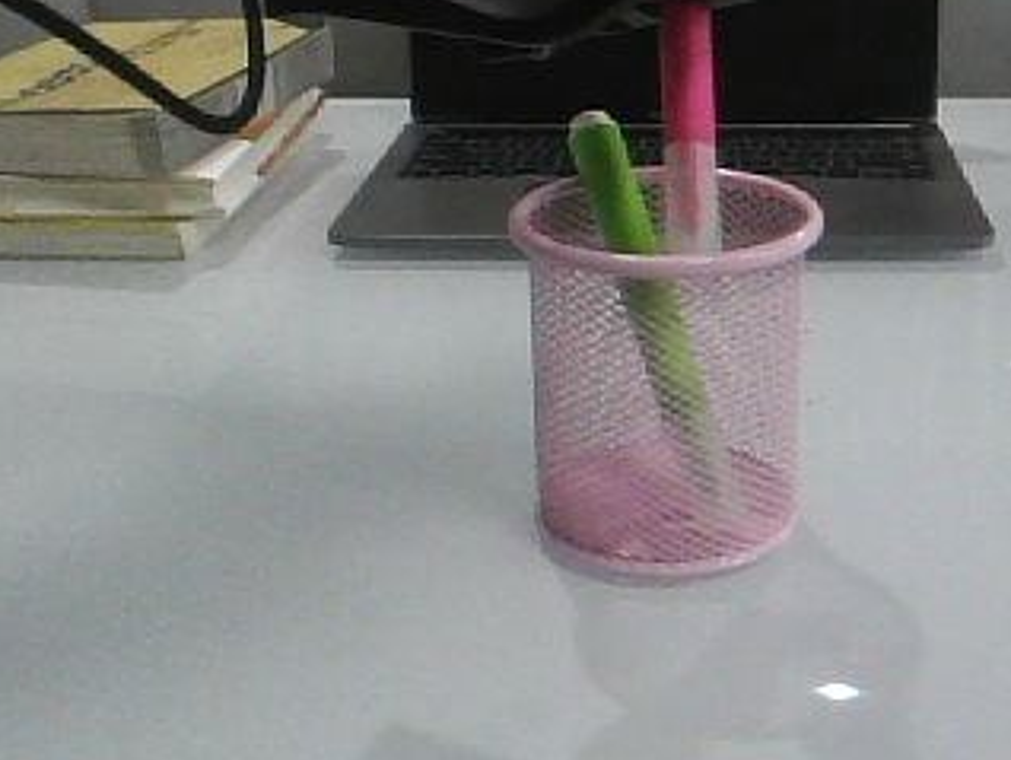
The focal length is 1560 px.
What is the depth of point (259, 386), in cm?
58.8
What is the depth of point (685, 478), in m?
0.44
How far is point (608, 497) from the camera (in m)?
0.45
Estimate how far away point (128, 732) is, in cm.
39.3
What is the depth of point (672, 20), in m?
0.45
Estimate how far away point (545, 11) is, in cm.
88.4
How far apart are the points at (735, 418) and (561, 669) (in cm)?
8.4
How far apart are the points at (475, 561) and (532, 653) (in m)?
0.06
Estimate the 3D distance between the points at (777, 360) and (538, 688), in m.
0.11
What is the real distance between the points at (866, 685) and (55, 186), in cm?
47.9
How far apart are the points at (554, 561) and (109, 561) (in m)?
0.13
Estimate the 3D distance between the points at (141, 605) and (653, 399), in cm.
15.8
